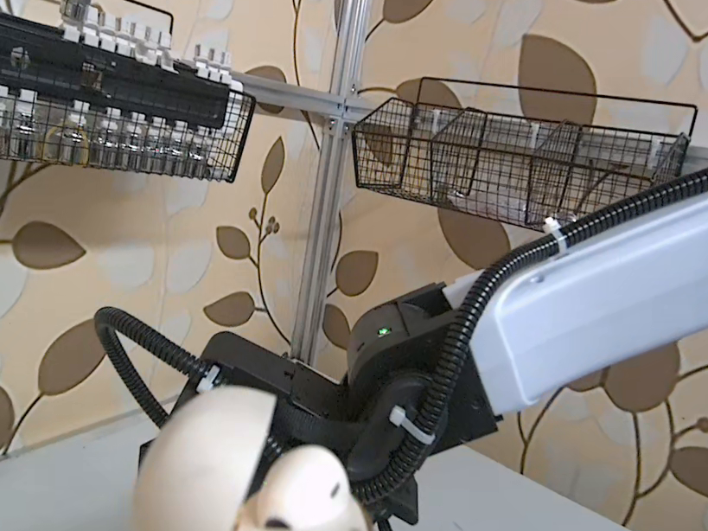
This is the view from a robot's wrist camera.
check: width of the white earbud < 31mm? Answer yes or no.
yes
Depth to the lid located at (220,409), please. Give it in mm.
90mm
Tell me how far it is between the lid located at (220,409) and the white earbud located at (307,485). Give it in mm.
17mm
